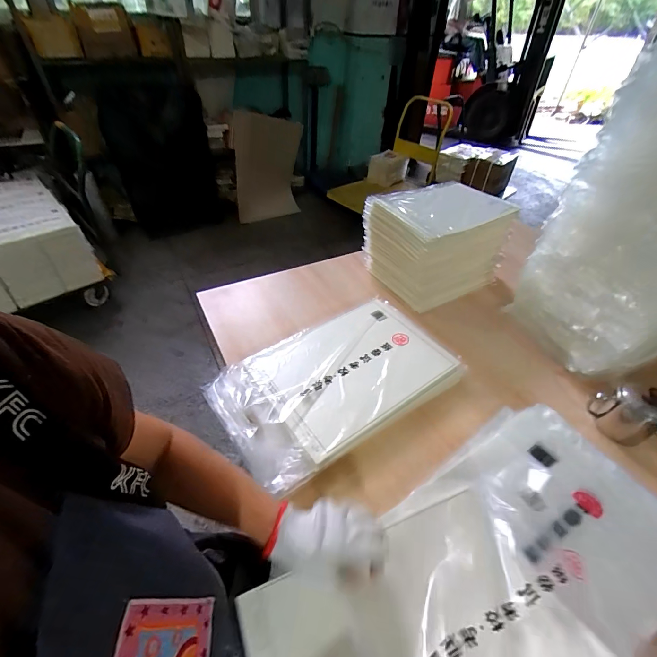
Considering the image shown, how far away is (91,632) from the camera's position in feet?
0.638

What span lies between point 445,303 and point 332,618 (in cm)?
74.6

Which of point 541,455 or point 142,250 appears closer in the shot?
point 541,455

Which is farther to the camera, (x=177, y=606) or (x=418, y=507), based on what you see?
(x=418, y=507)

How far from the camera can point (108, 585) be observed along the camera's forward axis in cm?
21.0

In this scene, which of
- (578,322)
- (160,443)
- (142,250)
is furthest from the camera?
(142,250)

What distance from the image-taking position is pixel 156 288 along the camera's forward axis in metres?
2.293

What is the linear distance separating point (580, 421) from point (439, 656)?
53.2 cm

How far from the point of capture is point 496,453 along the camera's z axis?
60.0 cm

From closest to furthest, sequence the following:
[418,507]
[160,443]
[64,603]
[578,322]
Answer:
[64,603]
[160,443]
[418,507]
[578,322]

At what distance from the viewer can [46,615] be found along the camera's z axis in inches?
7.00

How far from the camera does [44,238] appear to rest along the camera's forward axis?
62.38 inches

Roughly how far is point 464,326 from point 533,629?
2.053 ft

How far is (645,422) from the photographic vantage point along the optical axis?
0.608 metres

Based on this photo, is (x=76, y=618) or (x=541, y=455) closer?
(x=76, y=618)

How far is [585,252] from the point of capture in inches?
25.54

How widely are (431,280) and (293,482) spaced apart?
0.582 metres

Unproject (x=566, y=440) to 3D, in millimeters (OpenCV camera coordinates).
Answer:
(428, 201, 613)

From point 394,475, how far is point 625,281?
528mm

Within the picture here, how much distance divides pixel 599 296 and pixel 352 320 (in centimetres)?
49.2

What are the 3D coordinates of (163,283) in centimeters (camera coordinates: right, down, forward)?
(-113.4, -30.7, 234.6)

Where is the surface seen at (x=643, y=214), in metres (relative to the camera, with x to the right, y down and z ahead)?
(0.491, -0.178, 0.533)

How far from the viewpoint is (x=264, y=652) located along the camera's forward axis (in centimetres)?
38.8
